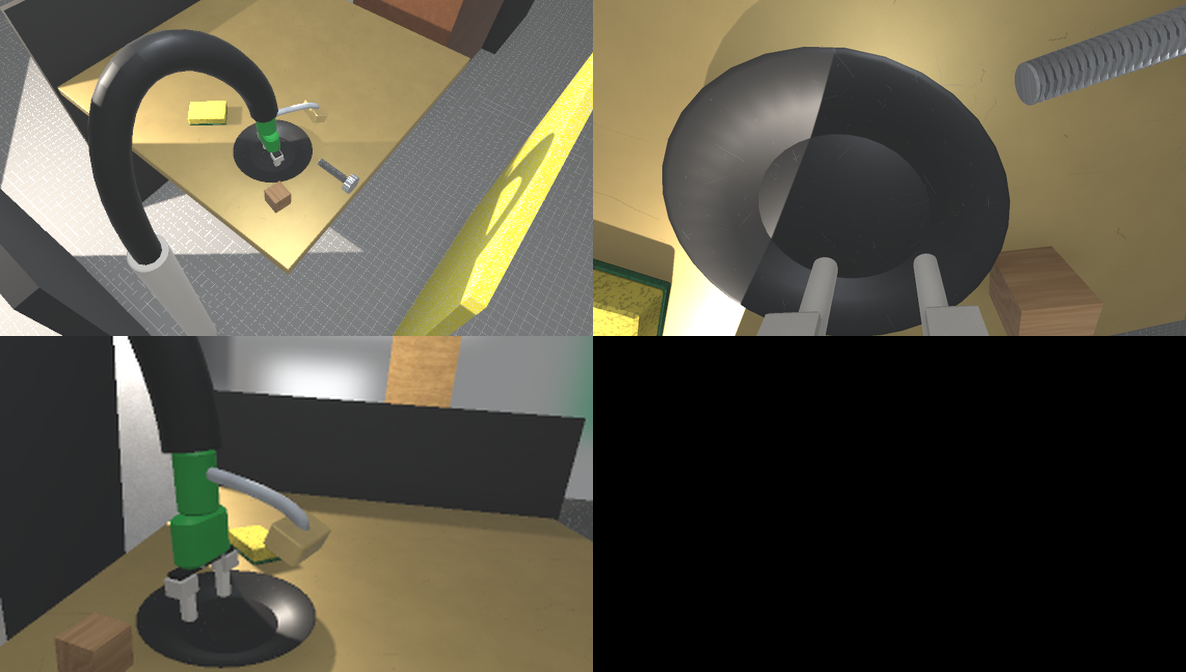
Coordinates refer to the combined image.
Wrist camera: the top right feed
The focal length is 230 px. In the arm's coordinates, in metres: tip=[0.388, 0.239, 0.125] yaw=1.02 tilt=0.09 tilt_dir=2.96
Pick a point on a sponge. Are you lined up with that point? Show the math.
Sponge: pixel (627, 302)
Going straight down, the gripper lands at: (878, 233)
Offset right in the picture ≈ -0.185 m
Offset up in the picture ≈ -0.045 m
Picture right, in the arm's axes = (cos(yaw), sin(yaw)) = (cos(1.02), sin(1.02)) = (0.523, 0.852)
Picture up, in the arm's axes = (-sin(yaw), cos(yaw)) = (-0.852, 0.523)
Move = offset right × picture right + offset up × picture up = -0.185 × (0.523, 0.852) + (-0.045) × (-0.852, 0.523) = (-0.058, -0.181) m
Target = tip + move = (0.388, 0.239) + (-0.058, -0.181) = (0.330, 0.058) m
Distance to move = √((-0.058)² + (-0.181)²) = 0.190 m
Lined up (within 0.02 m)? 0.190 ≥ 0.02, so no
